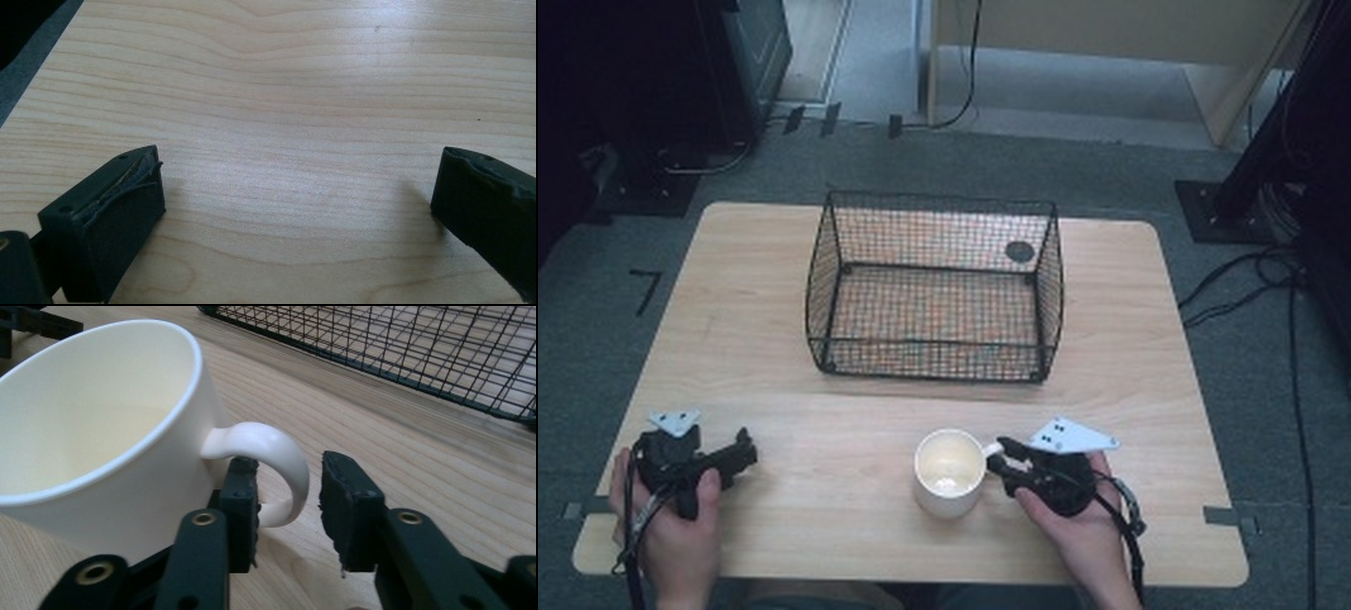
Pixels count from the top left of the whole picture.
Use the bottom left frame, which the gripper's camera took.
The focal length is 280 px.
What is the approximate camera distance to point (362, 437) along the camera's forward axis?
6.68 inches

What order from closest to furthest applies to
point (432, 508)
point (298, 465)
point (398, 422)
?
point (298, 465), point (432, 508), point (398, 422)

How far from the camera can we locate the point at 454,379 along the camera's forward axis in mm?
181

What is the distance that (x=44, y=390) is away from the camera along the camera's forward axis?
110mm

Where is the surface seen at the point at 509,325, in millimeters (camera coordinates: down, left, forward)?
(-96, -177, 200)

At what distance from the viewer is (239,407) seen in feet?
0.669

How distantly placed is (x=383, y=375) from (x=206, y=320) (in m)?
0.196

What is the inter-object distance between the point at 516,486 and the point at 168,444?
0.538 feet

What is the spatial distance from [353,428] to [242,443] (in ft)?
0.382

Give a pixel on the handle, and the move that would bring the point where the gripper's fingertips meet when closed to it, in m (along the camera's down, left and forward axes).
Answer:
[285,461], offset (-0.006, 0.004, -0.039)

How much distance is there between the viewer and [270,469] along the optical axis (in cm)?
16.8

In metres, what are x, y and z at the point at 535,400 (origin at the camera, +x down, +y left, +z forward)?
(-0.033, -0.155, 0.158)

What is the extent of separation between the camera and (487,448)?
5.93 inches

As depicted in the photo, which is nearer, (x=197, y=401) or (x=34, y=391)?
(x=197, y=401)

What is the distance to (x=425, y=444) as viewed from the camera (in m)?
0.159

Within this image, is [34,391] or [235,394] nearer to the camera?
[34,391]

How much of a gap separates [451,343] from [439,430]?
8.0 cm

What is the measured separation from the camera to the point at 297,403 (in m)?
0.196
